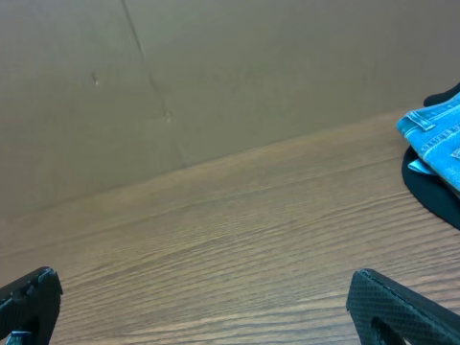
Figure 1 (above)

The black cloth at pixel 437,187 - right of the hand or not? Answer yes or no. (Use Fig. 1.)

yes

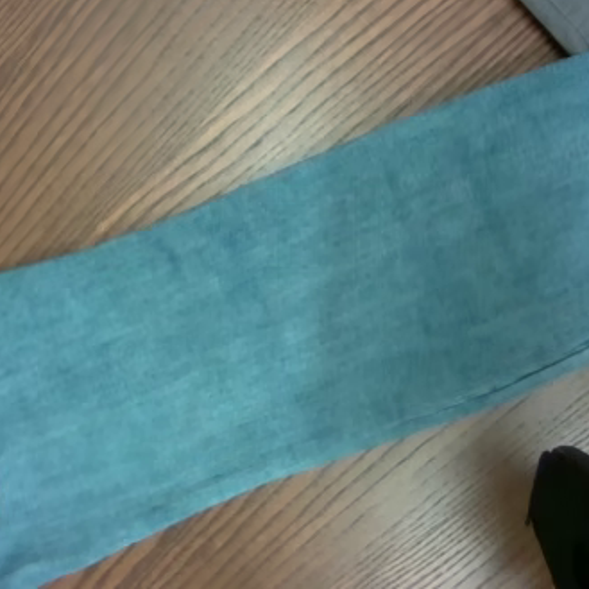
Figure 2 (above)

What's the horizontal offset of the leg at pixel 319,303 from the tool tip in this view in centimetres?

right 3.4

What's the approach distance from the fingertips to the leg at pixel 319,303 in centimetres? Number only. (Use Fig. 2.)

24.2

